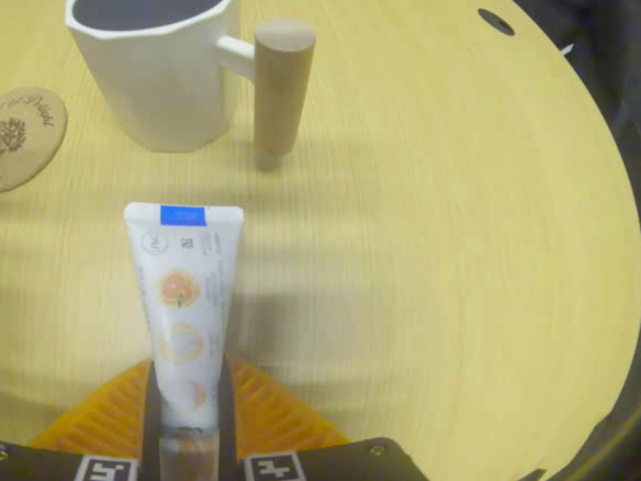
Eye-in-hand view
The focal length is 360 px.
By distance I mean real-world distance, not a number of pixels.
I'm wondering how far the spot at <146, 57> is from the spot at <206, 376>.
13.7 cm

I'm wondering how far the spot at <257, 216> is from the spot at <166, 187>.
5.3 cm

I'm wondering how far the spot at <184, 245> is from the spot at <214, 393>.
6.7 cm

